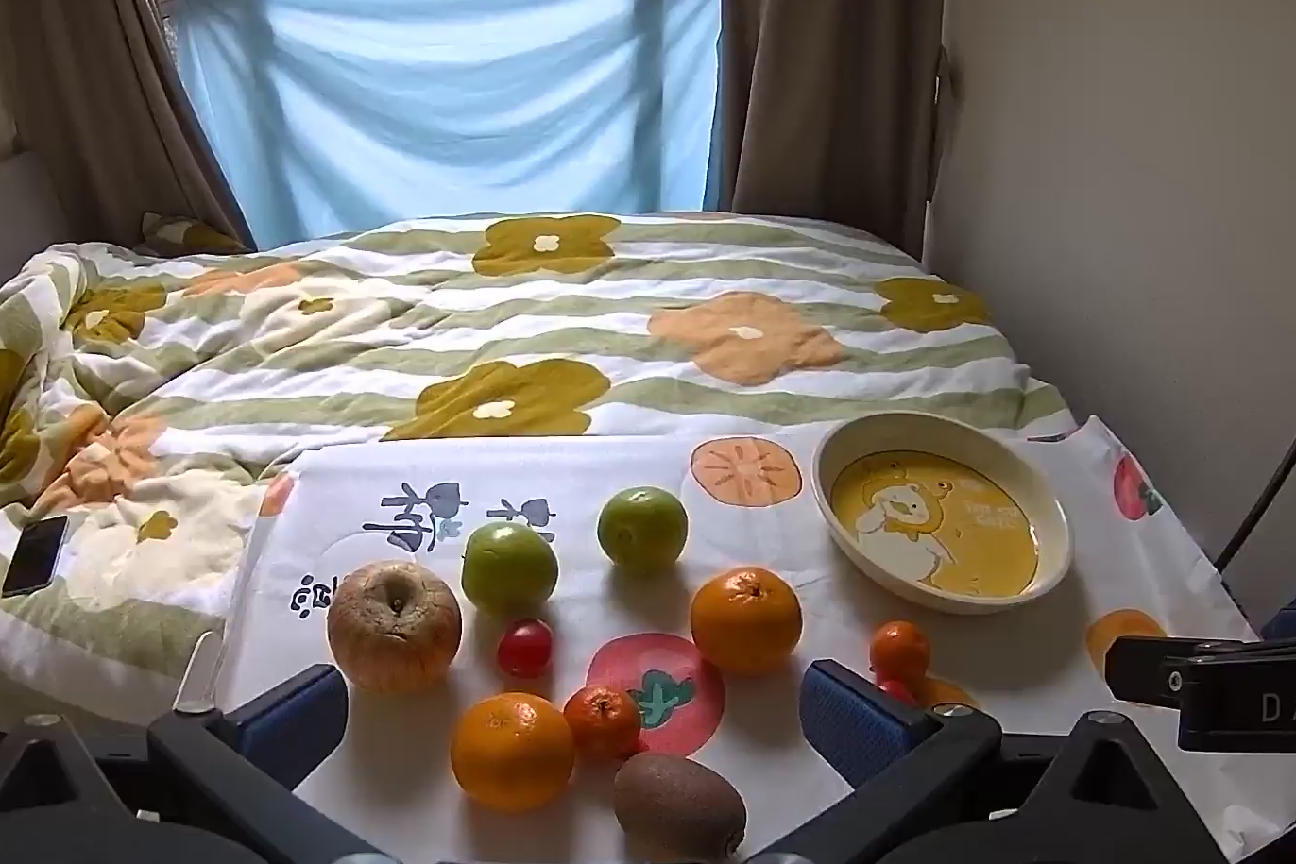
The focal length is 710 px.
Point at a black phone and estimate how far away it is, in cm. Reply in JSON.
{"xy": [35, 554], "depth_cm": 69.2}
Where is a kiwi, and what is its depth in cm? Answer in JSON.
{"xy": [680, 802], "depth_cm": 28.4}
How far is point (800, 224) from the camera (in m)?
1.384
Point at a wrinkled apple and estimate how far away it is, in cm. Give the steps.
Position in the image: (394, 627)
Endpoints: (327, 627), (461, 627)
Apparent size = 461 - 327 = 134 px
Physical size ~ 6.8 cm
Depth = focal length * physical size / apparent size = 710 * 6.8 / 134 = 36.0 cm
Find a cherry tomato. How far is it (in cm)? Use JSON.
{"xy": [526, 646], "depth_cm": 36.8}
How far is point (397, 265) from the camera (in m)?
1.230
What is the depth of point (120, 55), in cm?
111.2
